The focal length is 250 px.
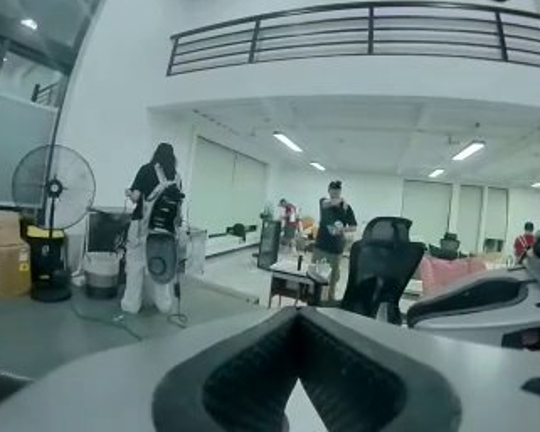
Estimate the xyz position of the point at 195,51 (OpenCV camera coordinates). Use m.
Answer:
(-1.186, -2.493, 3.358)

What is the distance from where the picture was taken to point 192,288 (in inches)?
136.03

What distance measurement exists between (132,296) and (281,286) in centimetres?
160.6

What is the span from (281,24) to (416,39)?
173.4 centimetres

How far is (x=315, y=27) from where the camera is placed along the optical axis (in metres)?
2.614

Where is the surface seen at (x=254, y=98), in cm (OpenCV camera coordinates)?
(-20.1, -142.4, 287.3)

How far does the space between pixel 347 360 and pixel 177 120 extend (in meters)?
4.597

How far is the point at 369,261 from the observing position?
4.769 feet

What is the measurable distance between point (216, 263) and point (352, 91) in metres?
4.111

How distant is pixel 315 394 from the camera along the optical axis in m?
0.093

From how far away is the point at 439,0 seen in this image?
1.943m

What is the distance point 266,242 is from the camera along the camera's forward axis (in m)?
5.332

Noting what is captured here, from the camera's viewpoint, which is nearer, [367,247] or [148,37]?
[367,247]

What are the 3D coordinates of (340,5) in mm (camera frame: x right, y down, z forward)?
(832, -2577, 2415)

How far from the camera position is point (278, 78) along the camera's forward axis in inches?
107.08

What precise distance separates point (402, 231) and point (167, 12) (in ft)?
15.296

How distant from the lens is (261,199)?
6.287 meters

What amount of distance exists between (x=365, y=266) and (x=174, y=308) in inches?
84.68

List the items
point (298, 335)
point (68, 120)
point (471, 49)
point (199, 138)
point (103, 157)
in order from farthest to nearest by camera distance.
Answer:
point (199, 138)
point (103, 157)
point (68, 120)
point (471, 49)
point (298, 335)

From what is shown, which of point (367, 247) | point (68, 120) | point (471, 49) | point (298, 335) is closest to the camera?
point (298, 335)

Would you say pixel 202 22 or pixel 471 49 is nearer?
pixel 471 49

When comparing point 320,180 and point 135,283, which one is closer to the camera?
point 135,283

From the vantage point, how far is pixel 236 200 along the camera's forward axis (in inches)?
227.81
